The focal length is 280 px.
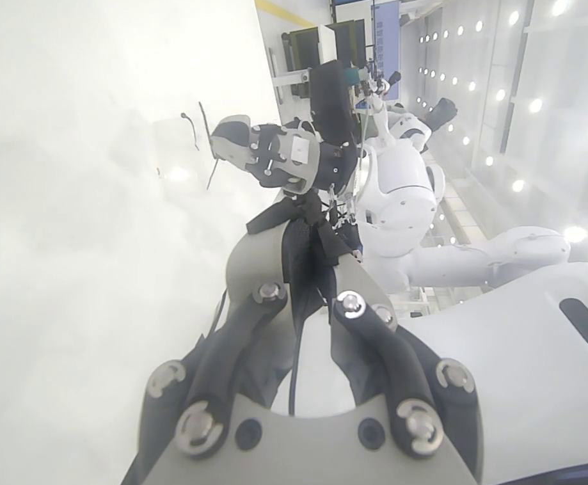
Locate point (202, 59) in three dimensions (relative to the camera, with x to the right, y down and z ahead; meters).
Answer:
(-0.135, -0.279, 0.433)

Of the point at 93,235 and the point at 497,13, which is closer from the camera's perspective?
the point at 93,235

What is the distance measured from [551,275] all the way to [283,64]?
302.6cm

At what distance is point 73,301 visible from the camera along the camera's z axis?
0.820ft

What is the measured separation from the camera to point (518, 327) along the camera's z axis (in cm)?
35.7

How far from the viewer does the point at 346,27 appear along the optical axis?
100.57 inches

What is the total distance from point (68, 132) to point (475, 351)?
50.8 centimetres

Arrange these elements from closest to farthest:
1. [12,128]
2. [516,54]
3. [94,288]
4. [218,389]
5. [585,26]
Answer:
[218,389]
[12,128]
[94,288]
[585,26]
[516,54]

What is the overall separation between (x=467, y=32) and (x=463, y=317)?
670.5 cm

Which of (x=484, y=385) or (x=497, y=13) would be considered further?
(x=497, y=13)

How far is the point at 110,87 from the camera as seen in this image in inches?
11.28

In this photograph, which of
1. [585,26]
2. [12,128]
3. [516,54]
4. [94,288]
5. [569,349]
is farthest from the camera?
[516,54]

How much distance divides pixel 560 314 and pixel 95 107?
558 mm

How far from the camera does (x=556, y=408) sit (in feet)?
0.948

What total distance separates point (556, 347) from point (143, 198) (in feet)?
1.637

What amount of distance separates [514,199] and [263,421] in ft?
18.833

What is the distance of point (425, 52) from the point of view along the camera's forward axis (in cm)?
525.9

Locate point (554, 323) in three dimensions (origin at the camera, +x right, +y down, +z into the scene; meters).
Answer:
(0.325, 0.099, 0.330)

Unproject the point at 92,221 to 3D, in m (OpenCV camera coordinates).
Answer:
(-0.174, -0.020, 0.267)

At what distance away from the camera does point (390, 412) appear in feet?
0.207

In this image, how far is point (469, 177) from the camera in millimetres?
5213

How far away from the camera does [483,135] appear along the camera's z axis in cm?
486.6

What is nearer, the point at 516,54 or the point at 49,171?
the point at 49,171
